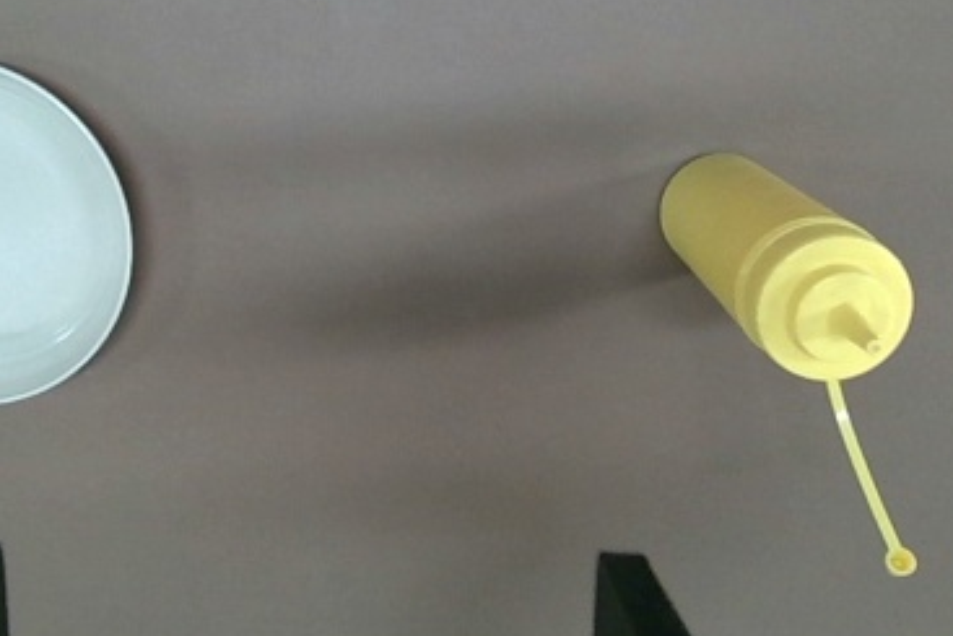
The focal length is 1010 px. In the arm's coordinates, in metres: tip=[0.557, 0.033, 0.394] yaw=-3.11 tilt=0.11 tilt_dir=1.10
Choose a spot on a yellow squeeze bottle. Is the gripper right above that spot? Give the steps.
Yellow squeeze bottle: at (816, 292)
Going straight down, the gripper lands at: (386, 169)
Offset right in the image ≈ 0.171 m
Offset up in the image ≈ -0.019 m
Image right, in the arm's axes = (cos(yaw), sin(yaw)) = (cos(-3.11), sin(-3.11)) = (-1.000, -0.032)
Image up, in the arm's axes = (-sin(yaw), cos(yaw)) = (0.032, -1.000)
Move = offset right × image right + offset up × image up = 0.171 × (-1.000, -0.032) + (-0.019) × (0.032, -1.000) = (-0.172, 0.014) m
Target = tip + move = (0.557, 0.033) + (-0.172, 0.014) = (0.385, 0.047) m
Length of the move = √((-0.172)² + 0.014²) = 0.173 m
Lined up (within 0.02 m)? 0.173 ≥ 0.02, so no
